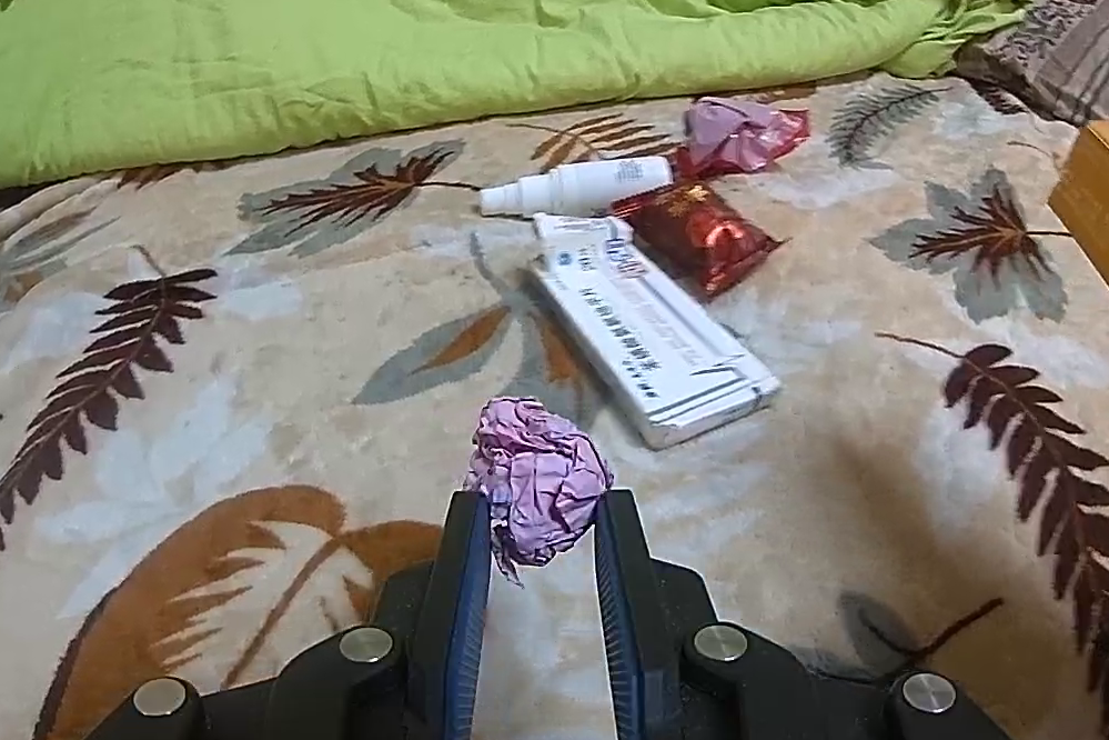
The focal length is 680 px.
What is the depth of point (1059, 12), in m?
0.50
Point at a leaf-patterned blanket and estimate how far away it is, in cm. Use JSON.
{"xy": [50, 450], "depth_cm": 21.8}
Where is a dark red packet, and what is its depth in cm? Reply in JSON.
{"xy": [698, 235], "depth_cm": 29.6}
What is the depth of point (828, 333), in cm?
26.9
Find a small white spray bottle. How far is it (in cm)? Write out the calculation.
Pixel: (581, 189)
Edges: (480, 197), (671, 181)
Apparent size = √((671 − 480)² + (197 − 181)²) = 192 px
Physical size ≈ 9.9 cm
Distance from the camera = focal length × physical size ÷ apparent size = 680 × 9.9 ÷ 192 = 35.1 cm
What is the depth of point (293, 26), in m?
0.45
